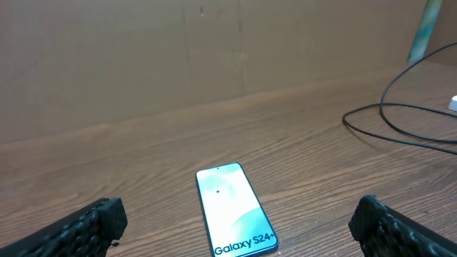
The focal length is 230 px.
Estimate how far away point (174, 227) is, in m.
0.295
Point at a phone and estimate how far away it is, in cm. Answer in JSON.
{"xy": [241, 235], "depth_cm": 26.8}
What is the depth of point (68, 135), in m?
0.528
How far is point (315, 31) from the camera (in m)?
0.678
